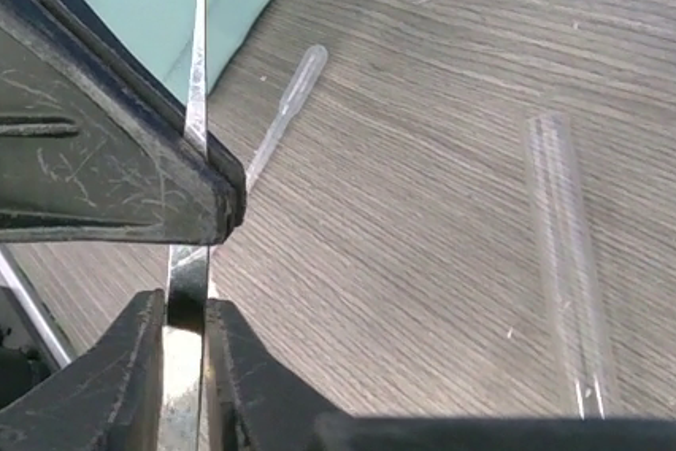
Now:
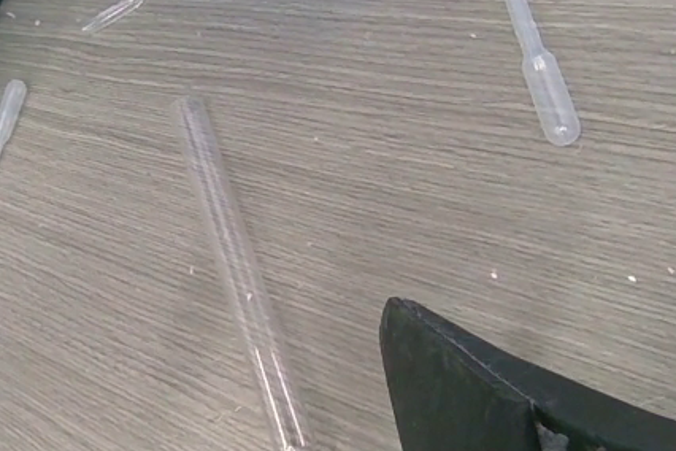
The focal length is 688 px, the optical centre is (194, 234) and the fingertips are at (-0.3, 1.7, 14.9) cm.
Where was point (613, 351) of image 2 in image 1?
out of view
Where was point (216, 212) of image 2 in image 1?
[561, 271]
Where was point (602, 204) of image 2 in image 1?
out of view
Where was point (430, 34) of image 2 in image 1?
out of view
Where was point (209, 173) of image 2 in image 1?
[561, 218]
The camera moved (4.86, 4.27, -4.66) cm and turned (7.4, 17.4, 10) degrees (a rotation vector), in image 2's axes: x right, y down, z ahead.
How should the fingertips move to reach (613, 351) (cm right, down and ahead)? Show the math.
Same point in image 1: out of view, so can't triangulate
Estimated depth ~ 23.5 cm
Right of the camera ~ 14.5 cm
Down from the camera ~ 4.1 cm
Offset = (right, down, depth) - fingertips = (14.5, 4.1, 23.5) - (-0.3, 1.7, 14.9) = (14.8, 2.4, 8.6) cm
Between the fingers? no
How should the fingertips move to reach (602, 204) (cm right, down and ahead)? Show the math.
Same point in image 1: out of view, so can't triangulate
Estimated depth ~ 24.8 cm
Right of the camera = (x - centre x) * depth / focal length = (602 - 194) * 24.8 / 688 = 14.7 cm
Down from the camera = (y - centre y) * depth / focal length = (204 - 234) * 24.8 / 688 = -1.1 cm
Offset = (right, down, depth) - fingertips = (14.7, -1.1, 24.8) - (-0.3, 1.7, 14.9) = (15.0, -2.8, 9.9) cm
Between the fingers? no
